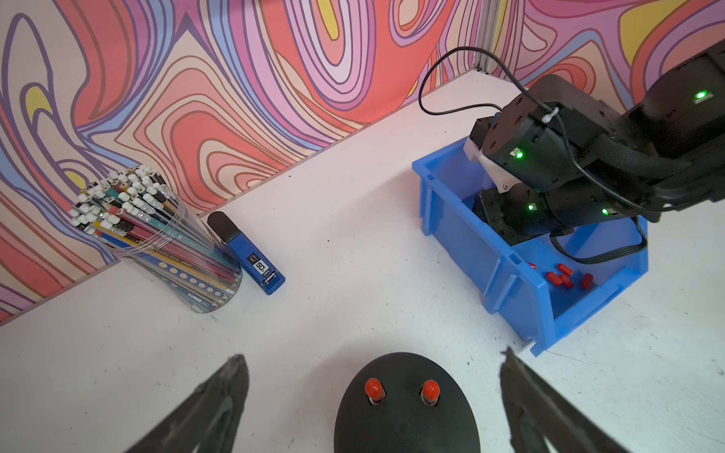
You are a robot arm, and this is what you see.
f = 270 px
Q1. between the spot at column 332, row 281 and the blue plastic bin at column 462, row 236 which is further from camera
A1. spot at column 332, row 281

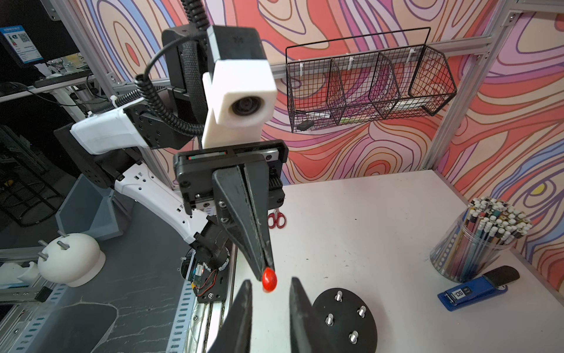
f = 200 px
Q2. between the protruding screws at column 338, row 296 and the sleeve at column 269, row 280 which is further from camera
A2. protruding screws

